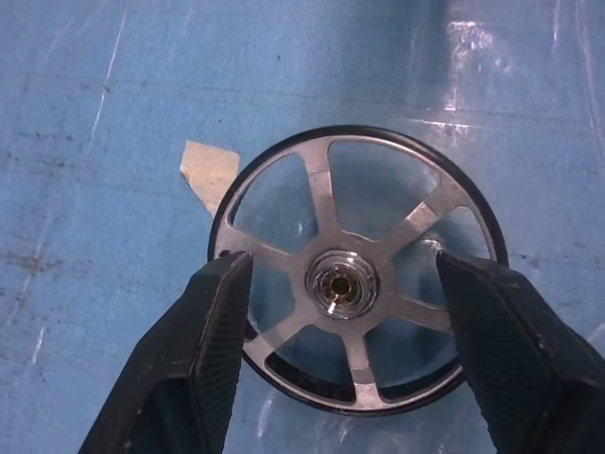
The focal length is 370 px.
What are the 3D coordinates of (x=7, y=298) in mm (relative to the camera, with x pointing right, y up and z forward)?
(-132, -31, 163)

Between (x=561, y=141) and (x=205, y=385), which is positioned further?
(x=561, y=141)

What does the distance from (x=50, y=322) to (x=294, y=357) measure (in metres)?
0.109

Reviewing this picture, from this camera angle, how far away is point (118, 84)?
0.529ft

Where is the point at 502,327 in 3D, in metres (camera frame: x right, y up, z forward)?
(0.039, -0.019, 0.071)

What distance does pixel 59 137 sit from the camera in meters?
0.166

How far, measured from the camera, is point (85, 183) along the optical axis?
160 mm

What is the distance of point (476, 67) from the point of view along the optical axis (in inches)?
5.10

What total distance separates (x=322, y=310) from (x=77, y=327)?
0.113 m

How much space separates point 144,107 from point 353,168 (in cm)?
9.4

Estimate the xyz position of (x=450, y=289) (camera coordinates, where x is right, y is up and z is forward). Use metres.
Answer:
(0.038, -0.016, 0.096)

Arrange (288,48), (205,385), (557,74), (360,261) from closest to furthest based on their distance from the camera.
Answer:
(205,385) → (360,261) → (557,74) → (288,48)

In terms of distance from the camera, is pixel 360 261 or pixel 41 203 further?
pixel 41 203

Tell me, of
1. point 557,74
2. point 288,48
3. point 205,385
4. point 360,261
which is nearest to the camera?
point 205,385

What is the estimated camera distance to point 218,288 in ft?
0.253

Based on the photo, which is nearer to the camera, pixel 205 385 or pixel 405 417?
pixel 205 385

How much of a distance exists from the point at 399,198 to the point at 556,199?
5.0 centimetres

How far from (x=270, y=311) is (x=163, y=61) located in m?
0.115

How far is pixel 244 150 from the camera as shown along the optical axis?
0.475 ft

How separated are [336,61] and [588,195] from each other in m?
0.098

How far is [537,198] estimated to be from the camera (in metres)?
0.121

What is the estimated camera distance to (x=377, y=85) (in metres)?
0.136

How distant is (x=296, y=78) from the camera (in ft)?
0.470
